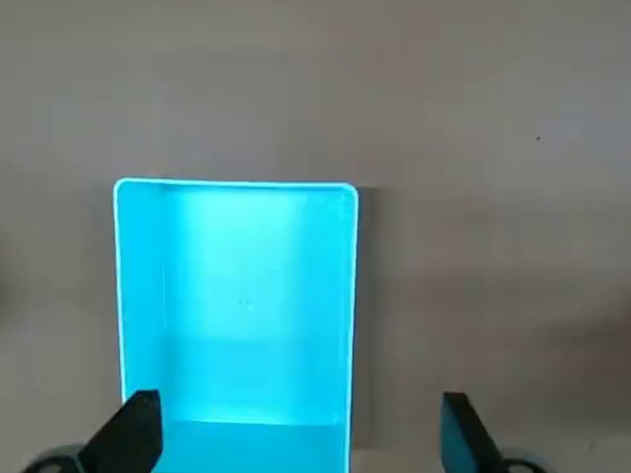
[request] The surface at 308,59 is how far from the camera? Reply in plain English.
[reply] Seen from the camera, the surface at 308,59 lies at a depth of 54.8 cm.
[request] Measure how far the surface at 308,59 and the surface at 623,45 are from each other. Reply in plain English.
[reply] The 3D distance between the surface at 308,59 and the surface at 623,45 comes to 35.8 cm.
[request] What distance is the surface at 115,367 from the camera at? Reply in plain English.
[reply] From the viewpoint of this photo, the surface at 115,367 is 60.7 cm away.
[request] How far off is the surface at 418,335 from whoever took this picture? Reply in plain English.
[reply] From where the picture was taken, the surface at 418,335 is about 58.3 cm away.
[request] The surface at 188,50: less than 120 cm from camera? (yes/no)
[reply] yes
